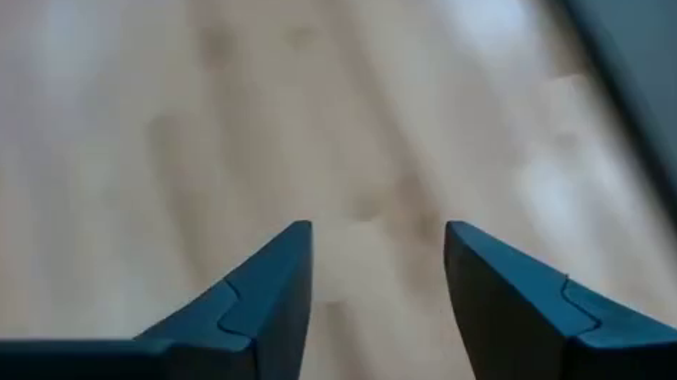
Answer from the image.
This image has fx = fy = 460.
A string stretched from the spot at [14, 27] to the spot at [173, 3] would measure ten centimetres.
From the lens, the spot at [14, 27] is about thirty centimetres away.
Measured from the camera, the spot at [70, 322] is twenty-six centimetres away.
